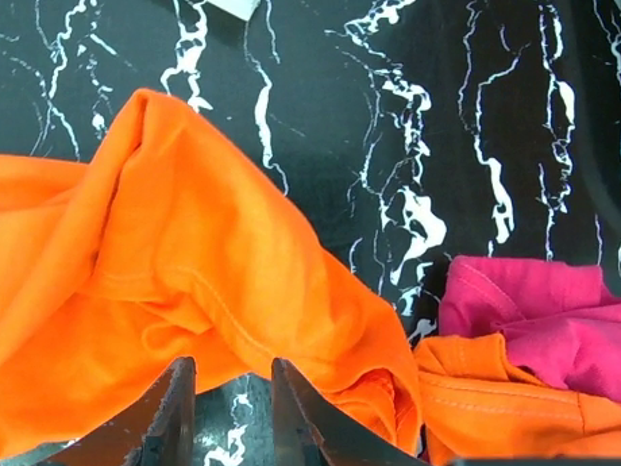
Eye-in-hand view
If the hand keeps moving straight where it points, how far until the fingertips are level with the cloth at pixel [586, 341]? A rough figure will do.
0.06 m

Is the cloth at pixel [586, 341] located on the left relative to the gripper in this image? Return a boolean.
false

